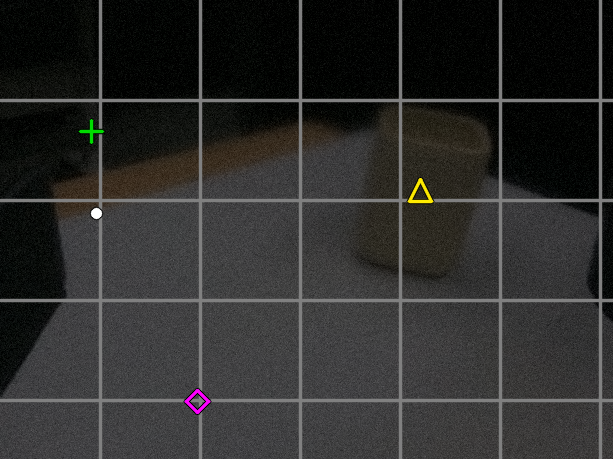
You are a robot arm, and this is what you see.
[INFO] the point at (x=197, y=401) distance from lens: 31.3 cm
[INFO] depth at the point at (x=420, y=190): 41.1 cm
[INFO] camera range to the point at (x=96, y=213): 47.6 cm
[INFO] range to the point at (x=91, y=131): 187.4 cm
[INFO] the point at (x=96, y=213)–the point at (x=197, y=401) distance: 22.8 cm
